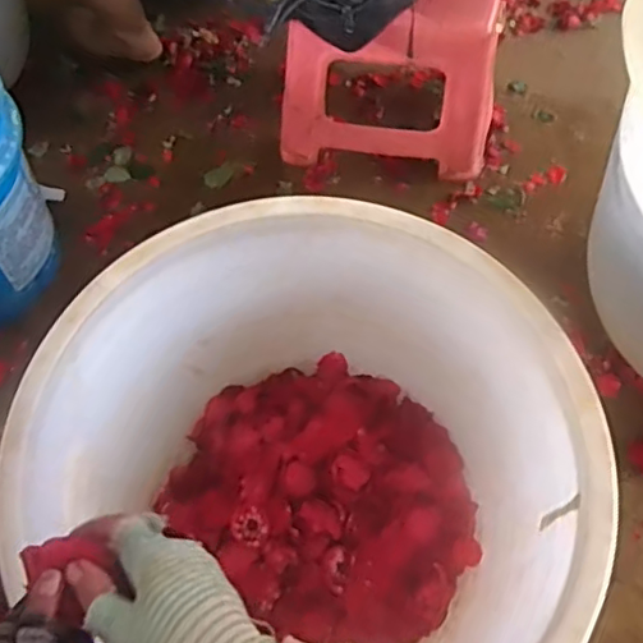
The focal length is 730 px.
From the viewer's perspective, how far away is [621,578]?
0.972m

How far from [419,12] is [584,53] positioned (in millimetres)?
563

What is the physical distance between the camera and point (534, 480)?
776mm

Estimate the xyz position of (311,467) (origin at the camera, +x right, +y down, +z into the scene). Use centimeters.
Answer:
(-1.4, 18.5, 96.2)

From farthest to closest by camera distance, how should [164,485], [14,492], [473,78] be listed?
[473,78], [164,485], [14,492]

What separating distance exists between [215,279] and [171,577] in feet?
1.536

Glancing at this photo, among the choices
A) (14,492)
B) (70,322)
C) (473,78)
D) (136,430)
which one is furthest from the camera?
(473,78)

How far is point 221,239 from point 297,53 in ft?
1.448

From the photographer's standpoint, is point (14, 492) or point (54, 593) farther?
point (14, 492)

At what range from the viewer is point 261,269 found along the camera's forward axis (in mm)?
857

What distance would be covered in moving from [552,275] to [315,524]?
22.72 inches

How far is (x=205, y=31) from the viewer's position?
141.7 cm

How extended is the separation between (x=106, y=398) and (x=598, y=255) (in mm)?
678

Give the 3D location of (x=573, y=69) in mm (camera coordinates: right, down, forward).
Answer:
(487, -489, 1391)

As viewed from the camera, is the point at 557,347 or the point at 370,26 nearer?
the point at 557,347

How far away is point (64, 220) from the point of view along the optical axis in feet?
3.920

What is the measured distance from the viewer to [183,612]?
40.6 centimetres

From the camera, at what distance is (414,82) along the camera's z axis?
137.8 centimetres

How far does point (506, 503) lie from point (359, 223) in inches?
13.97

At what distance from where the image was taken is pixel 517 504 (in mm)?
820

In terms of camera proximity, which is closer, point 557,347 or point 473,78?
point 557,347

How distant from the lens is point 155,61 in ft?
4.464

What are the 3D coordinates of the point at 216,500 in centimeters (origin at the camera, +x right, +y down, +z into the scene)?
(-13.2, 22.2, 93.7)
